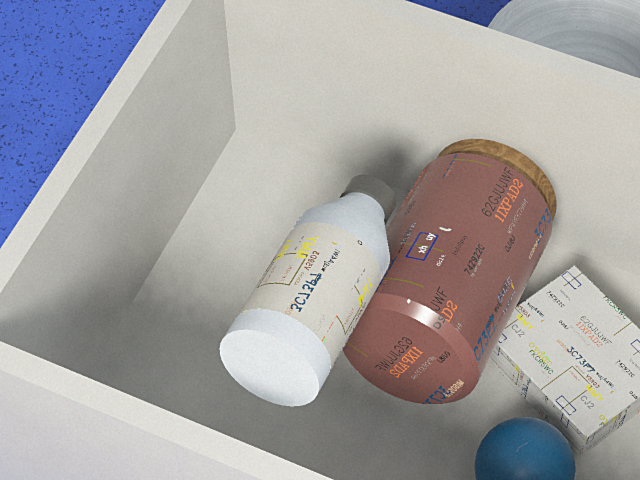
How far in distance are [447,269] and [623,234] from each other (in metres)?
0.15

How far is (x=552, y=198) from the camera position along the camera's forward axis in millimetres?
923

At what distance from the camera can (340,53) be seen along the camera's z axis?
36.11 inches

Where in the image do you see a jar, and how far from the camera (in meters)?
[453,272], 0.846 meters

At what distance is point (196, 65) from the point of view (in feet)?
3.02

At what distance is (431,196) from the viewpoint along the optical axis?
888 mm

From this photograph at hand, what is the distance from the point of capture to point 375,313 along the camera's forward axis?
841 millimetres

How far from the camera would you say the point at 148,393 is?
3.043 ft

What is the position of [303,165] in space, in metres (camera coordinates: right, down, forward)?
(-0.011, -0.050, 1.018)

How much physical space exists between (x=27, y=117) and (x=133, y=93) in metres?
0.22

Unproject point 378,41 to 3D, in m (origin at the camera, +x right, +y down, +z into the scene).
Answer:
(0.034, -0.116, 0.892)

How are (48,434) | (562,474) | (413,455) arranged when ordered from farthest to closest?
(413,455) > (562,474) > (48,434)

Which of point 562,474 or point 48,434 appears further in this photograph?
point 562,474

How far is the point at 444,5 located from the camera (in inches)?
43.13

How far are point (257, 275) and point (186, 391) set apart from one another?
9.2cm

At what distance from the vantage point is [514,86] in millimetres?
872

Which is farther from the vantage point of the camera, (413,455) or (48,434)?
(413,455)

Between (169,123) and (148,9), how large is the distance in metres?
0.21
